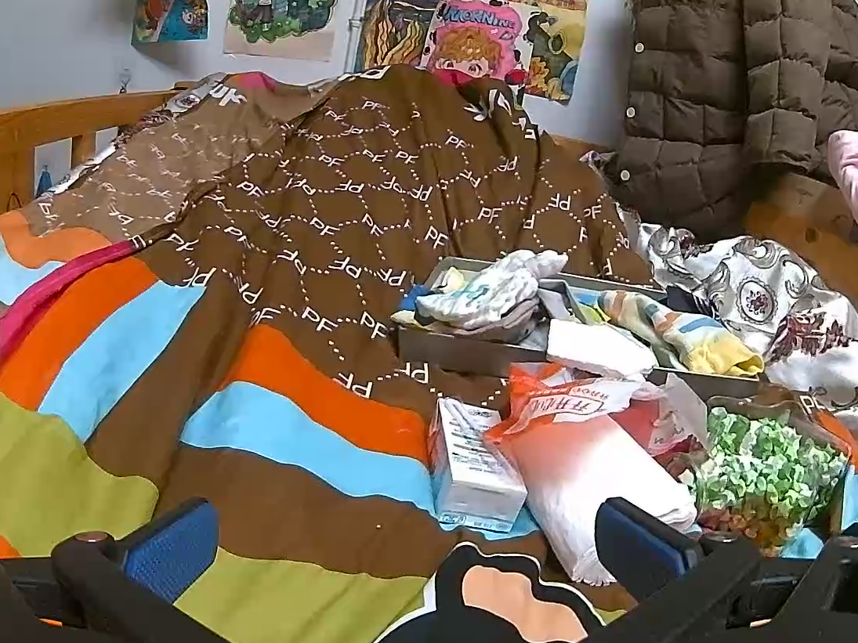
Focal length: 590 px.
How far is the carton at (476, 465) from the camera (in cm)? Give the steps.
Actual span ≈ 5.3 cm
Opposite edges: (432, 472), (508, 461)
Apparent span = sqrt((508 - 432)^2 + (472 - 461)^2) = 77 px
Distance = focal length * actual span / apparent span = 590 * 5.3 / 77 = 40.6 cm
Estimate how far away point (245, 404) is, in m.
0.377
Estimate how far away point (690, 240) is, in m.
0.986
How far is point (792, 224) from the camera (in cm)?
79.5
